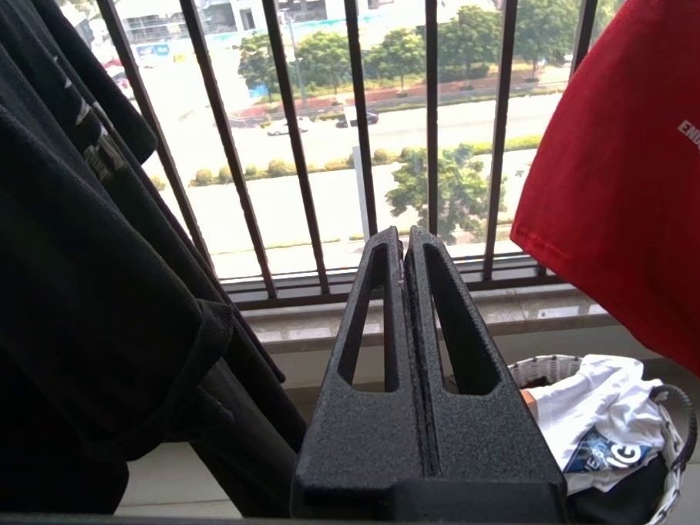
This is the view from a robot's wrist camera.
Prompt: In terms of depth, which comes first from the camera: the point at (144, 65) or the point at (270, 198)?
Response: The point at (144, 65)

Prompt: Could you estimate how far the white garment @ (604, 420) is from the camera?
Response: 0.896 m

Prompt: Please compare the point at (144, 66) and the point at (495, 273) and say which is nearer to the camera.
Response: The point at (144, 66)

